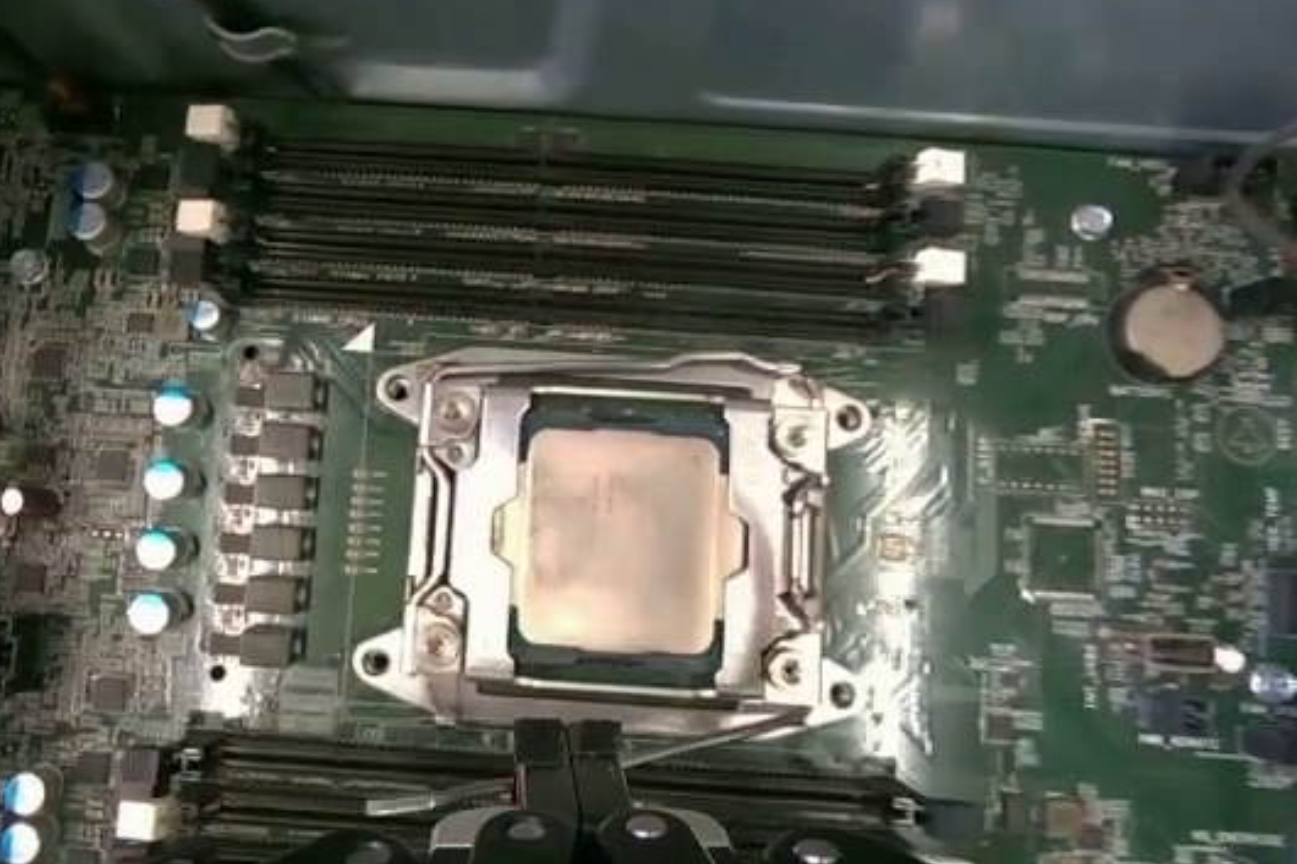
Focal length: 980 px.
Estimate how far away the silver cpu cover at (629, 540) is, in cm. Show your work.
Actual span: about 8.1 cm
Opposite edges: (412, 533), (817, 547)
Apparent span = sqrt((817 - 412)^2 + (547 - 533)^2) = 405 px
Depth = focal length * actual span / apparent span = 980 * 8.1 / 405 = 19.6 cm
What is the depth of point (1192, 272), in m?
0.201
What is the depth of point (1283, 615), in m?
0.195
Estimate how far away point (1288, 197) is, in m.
0.209
